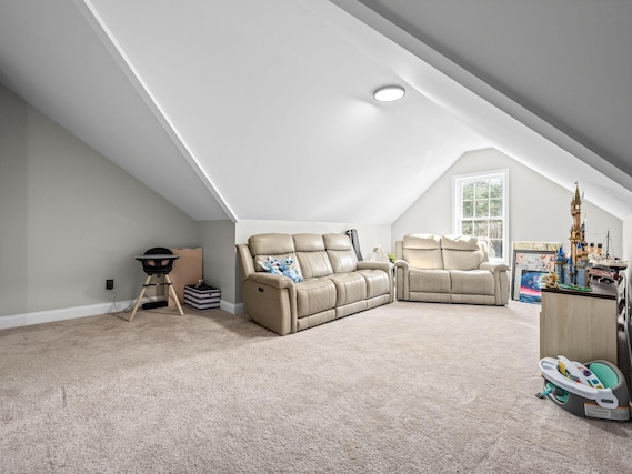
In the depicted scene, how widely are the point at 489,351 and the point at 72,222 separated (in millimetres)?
4678

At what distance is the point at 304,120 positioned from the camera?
316 centimetres

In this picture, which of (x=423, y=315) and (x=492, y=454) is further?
(x=423, y=315)

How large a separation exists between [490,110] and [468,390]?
1752mm

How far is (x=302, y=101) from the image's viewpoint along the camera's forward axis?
9.66 feet

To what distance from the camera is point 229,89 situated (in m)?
2.64

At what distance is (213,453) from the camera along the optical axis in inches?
58.9

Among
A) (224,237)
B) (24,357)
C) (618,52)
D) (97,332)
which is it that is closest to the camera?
(618,52)

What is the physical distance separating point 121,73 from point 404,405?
3.16m

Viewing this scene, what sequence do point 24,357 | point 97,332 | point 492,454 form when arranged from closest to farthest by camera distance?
point 492,454
point 24,357
point 97,332

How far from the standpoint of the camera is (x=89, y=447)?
1.55 meters

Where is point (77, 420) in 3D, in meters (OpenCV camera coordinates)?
(-1.33, 1.02, 1.78)

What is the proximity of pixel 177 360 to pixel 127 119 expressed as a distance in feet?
7.44

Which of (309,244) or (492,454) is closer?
(492,454)

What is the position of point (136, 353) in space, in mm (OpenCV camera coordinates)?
(-1538, 1001, 2720)

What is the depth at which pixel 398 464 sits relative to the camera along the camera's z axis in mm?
1393

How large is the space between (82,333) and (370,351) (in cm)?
288

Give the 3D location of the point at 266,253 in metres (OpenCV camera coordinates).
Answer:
(-0.62, 0.21, 3.89)

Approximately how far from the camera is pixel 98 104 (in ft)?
9.84

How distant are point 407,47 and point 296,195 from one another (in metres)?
2.98

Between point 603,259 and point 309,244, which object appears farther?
point 309,244

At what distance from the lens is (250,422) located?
1729 mm

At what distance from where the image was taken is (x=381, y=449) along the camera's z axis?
4.91ft
